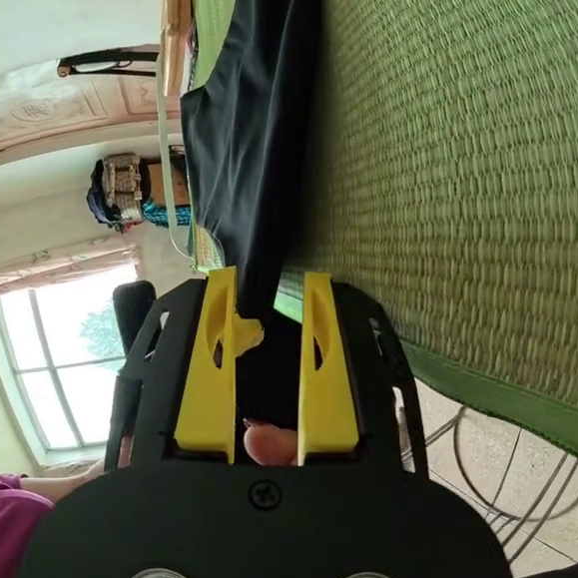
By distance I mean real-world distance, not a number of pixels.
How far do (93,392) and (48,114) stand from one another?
4.26m

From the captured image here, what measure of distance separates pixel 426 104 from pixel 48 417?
20.114 feet

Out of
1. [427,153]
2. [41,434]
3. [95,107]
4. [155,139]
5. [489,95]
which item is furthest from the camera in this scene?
[41,434]

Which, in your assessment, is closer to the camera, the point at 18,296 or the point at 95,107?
the point at 95,107

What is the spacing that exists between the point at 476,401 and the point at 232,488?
0.13m

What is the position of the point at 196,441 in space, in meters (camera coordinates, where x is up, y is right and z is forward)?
(-0.037, -0.022, 0.060)

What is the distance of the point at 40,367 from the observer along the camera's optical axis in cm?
348.7

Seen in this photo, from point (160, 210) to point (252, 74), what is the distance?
3.08m

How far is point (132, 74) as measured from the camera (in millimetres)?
1275

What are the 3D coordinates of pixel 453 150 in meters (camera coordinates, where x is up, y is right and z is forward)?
(0.065, 0.080, 0.113)

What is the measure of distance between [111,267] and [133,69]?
2887 millimetres

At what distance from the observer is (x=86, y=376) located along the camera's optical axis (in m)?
3.83

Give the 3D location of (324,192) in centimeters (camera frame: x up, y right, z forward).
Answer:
(8.2, 3.1, 23.2)

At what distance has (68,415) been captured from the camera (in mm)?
3769

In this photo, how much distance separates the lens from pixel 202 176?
1.787ft

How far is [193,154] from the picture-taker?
556 mm

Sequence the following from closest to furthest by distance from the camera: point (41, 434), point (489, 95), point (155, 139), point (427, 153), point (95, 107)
point (489, 95), point (427, 153), point (95, 107), point (155, 139), point (41, 434)

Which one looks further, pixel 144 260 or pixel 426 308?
pixel 144 260

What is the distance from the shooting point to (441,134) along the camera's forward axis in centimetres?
11.6

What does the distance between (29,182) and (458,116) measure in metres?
4.12

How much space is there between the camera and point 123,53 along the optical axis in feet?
3.52

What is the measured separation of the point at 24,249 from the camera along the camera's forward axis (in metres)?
2.90

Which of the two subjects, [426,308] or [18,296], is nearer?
[426,308]
